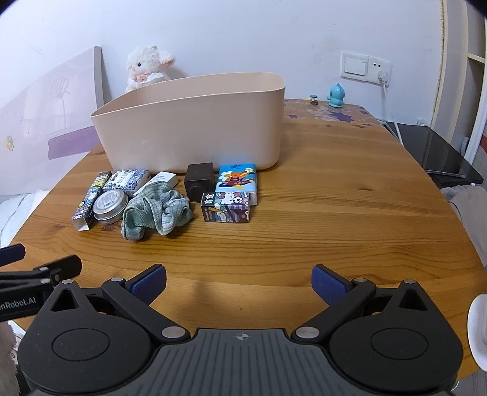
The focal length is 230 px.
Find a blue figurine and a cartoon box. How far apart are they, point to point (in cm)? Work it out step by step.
Blue figurine: at (336, 96), depth ≈ 54.1 cm
Cartoon box: at (226, 210), depth ≈ 24.0 cm
Gap in the image plane ≈ 43.2 cm
Depth gap = 54.1 - 24.0 = 30.1 cm
Distance = √(gap in the image plane² + depth gap²) = √(43.2² + 30.1²) = 52.7 cm
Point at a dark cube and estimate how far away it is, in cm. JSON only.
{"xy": [199, 181], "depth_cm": 26.1}
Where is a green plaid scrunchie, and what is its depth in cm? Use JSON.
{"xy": [156, 210], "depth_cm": 22.3}
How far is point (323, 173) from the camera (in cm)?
31.0
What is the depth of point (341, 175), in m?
0.305
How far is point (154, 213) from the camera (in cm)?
22.1
